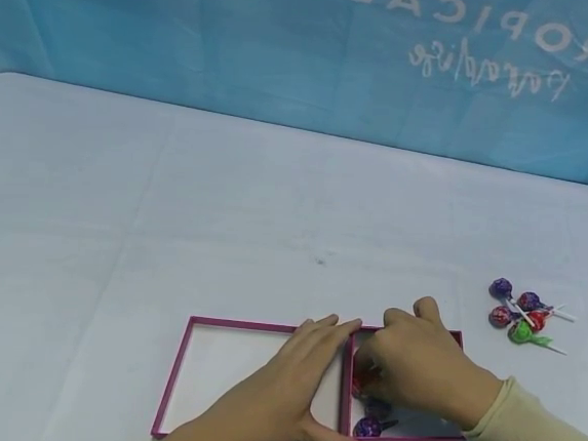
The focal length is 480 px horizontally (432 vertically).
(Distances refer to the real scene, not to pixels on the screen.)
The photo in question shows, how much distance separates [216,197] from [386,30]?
0.31 meters

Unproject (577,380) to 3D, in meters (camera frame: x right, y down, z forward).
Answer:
(0.334, 0.215, 0.519)

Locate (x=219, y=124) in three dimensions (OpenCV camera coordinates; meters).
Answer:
(-0.102, -0.153, 0.749)

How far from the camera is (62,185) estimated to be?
65.4 centimetres

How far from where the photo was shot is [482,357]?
1.750 feet

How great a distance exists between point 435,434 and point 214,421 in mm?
209

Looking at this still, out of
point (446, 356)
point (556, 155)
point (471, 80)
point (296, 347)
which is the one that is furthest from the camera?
point (556, 155)

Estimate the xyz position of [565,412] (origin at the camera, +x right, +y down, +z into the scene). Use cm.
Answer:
(30.4, 24.6, 49.8)

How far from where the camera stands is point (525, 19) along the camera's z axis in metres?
0.53

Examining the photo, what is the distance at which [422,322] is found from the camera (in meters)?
0.43

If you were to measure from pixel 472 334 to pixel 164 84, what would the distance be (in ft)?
1.80

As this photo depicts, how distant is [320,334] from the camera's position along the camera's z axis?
0.47 meters

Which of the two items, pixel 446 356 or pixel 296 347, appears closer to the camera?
pixel 446 356

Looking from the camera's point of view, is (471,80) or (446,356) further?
(471,80)

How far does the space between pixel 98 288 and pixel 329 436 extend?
0.29m

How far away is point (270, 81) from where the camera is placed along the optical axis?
68.2 cm

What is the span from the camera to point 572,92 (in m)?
0.58

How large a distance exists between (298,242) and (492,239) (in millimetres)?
263

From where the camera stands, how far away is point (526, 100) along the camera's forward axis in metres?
0.61

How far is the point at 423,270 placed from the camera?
59.3cm

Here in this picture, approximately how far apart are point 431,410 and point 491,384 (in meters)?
0.06

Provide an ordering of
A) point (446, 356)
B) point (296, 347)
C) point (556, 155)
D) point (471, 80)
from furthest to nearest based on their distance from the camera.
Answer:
point (556, 155), point (471, 80), point (296, 347), point (446, 356)
